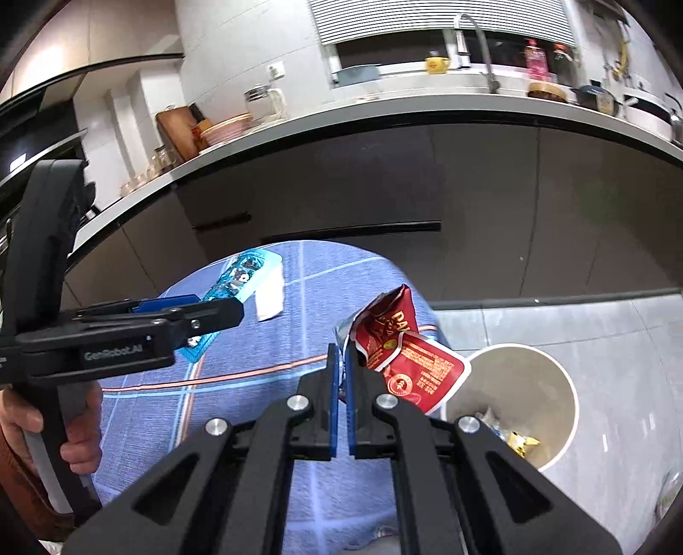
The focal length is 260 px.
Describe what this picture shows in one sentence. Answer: In a kitchen, a black gripper holds a crumpled red wrapper beside a white bin, with a table covered in blue cloth and a second hand-held gripper to the left.
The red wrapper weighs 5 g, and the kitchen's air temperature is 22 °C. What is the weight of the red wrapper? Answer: 5 g
Which is nearer in depth, pixel (273, 447) or pixel (258, 132)? Answer: Pixel (273, 447).
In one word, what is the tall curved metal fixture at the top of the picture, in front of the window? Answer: Faucet
How distant is the white waste bin located at (555, 380) from the crumpled red snack wrapper located at (406, 359) (cm)? No need to be exact. Don't use digits. Answer: Thirty-one centimetres.
Relative to the camera, is the crumpled red snack wrapper located at (406, 359) nearer than the white waste bin located at (555, 380)? Answer: Yes.
